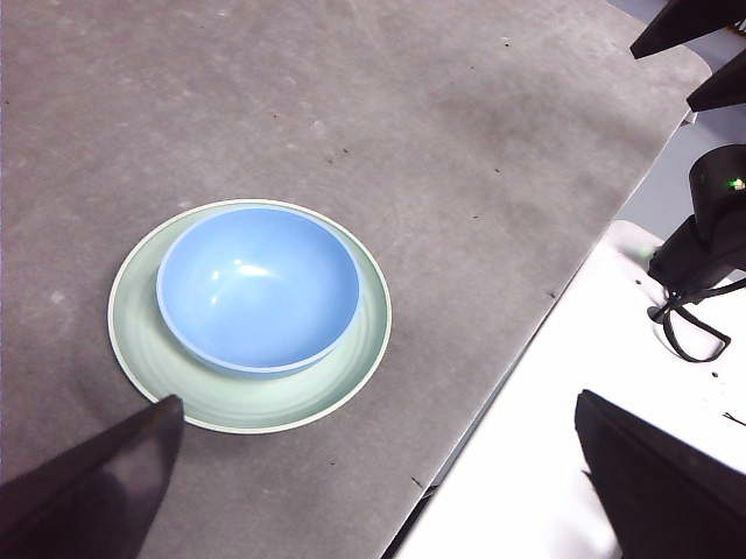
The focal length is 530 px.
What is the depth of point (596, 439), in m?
0.109
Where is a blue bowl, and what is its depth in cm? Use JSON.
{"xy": [258, 285], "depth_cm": 41.8}
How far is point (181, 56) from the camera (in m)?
0.569
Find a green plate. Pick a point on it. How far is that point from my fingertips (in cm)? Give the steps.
Where the fingertips would meet: pixel (386, 407), depth ≈ 12.3 cm
Green plate: pixel (222, 402), depth ≈ 35.9 cm
Forward = object depth − fingertip depth = 35.9 − 12.3 = 23.6 cm
Right of the fingertips ≈ -10.9 cm
Down from the fingertips ≈ 5.3 cm
Distance = √(forward² + right² + down²) = √(23.6² + (-10.9)² + 5.3²) = 26.5 cm
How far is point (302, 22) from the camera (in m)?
0.655
